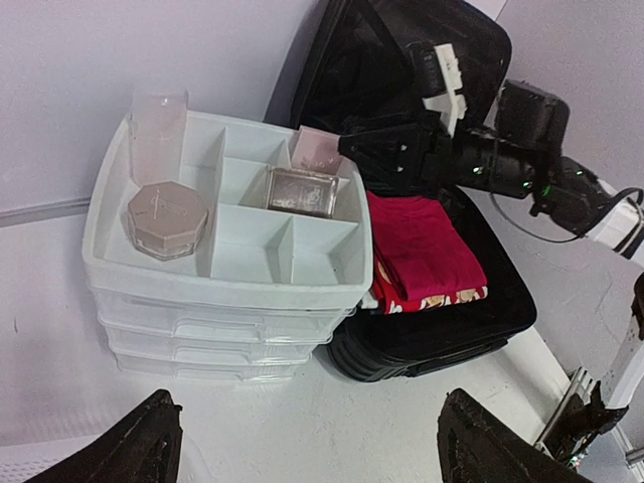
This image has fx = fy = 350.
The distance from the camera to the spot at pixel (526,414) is 512 mm.
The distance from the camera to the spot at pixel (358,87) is 587 mm.
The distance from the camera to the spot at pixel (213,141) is 322 mm.
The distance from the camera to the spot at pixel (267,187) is 296 mm.
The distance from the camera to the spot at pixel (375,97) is 616 mm.
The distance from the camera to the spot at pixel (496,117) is 292 mm.
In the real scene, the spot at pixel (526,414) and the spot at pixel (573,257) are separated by 367 mm, point to point.
